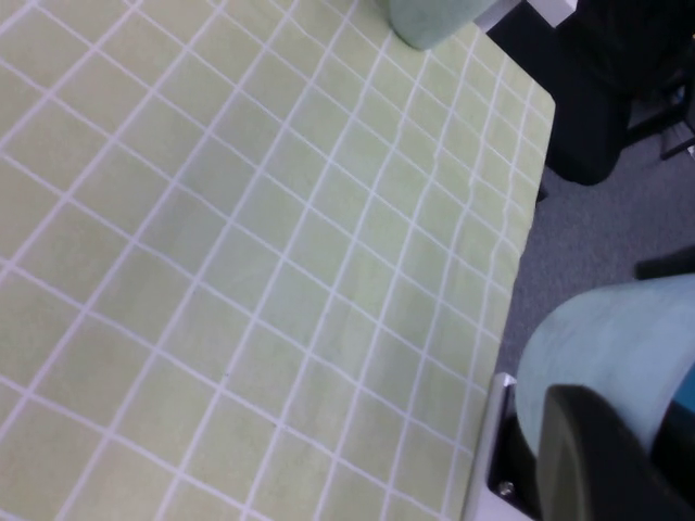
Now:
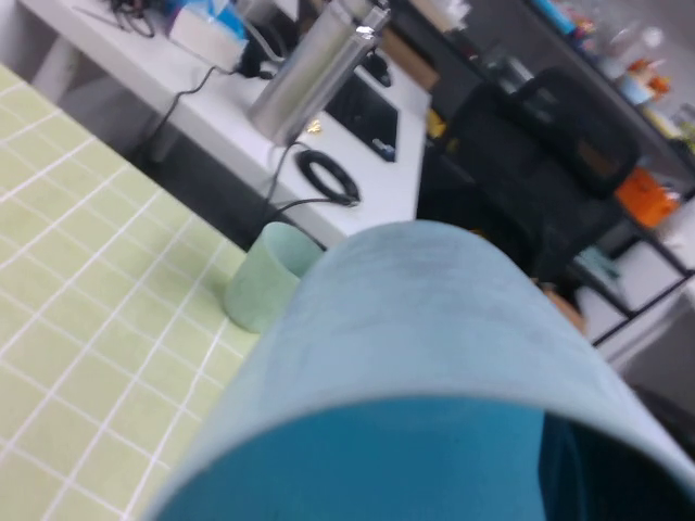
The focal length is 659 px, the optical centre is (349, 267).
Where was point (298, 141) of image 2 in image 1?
out of view
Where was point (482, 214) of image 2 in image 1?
out of view
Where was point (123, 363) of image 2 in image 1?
[298, 66]
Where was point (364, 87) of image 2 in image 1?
out of view
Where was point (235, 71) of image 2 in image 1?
out of view
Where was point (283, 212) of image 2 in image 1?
out of view
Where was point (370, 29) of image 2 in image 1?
out of view
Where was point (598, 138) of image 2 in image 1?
out of view
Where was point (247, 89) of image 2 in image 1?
out of view
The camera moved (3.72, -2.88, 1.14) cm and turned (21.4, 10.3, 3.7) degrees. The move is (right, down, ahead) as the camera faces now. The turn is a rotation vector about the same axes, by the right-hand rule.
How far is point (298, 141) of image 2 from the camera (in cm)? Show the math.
Same point in image 1: out of view, so can't triangulate
Estimated depth ~ 116.7 cm
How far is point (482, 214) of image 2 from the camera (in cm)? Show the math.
Same point in image 1: out of view, so can't triangulate
Estimated depth ~ 219.1 cm
